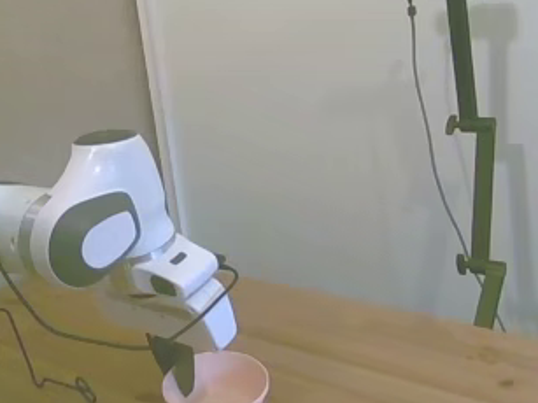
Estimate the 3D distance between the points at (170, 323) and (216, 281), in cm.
7.8
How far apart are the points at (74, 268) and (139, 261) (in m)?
0.103
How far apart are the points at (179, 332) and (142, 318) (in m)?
0.057
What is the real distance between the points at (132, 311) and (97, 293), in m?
0.058
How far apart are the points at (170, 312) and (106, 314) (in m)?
0.123
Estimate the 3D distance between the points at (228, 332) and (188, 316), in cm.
4.7
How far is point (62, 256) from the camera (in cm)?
64.6
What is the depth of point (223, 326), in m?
0.745
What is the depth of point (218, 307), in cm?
74.1
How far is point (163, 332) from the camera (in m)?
0.798
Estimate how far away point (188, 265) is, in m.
0.740
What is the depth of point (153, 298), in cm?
77.2
